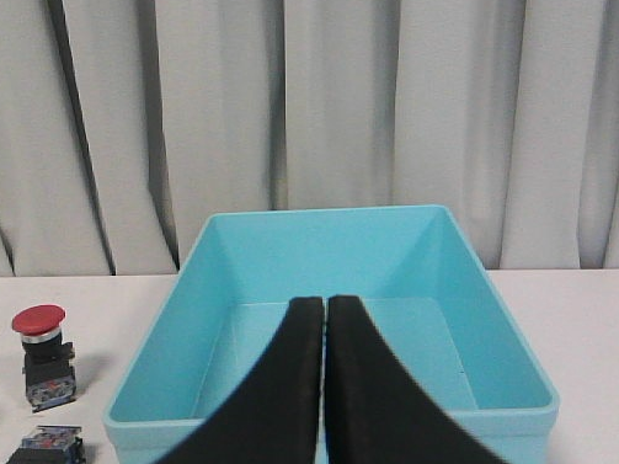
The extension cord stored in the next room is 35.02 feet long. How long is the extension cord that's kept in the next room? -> 35.02 feet
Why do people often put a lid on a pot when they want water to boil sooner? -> A lid traps heat and steam, so the water warms up faster.
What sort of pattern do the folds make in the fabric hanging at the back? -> Vertical pleats
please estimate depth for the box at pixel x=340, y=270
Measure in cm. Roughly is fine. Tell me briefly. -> Approximately 61cm.
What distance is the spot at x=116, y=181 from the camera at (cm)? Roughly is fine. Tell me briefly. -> 65cm from the camera.
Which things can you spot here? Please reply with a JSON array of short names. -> ["light blue bin", "pale tabletop", "light grey curtain", "black object with a red round top", "small dark object", "dark gripper part"]
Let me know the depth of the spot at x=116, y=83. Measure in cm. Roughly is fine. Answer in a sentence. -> Its depth is about 61cm.
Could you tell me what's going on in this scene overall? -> An empty light blue bin sits on a pale tabletop in front of a hanging curtain. A couple of dark objects are off to the left, one with a red top. A dark, blurry shape, probably part of the gripper, rises from the bottom edge in front of the bin.
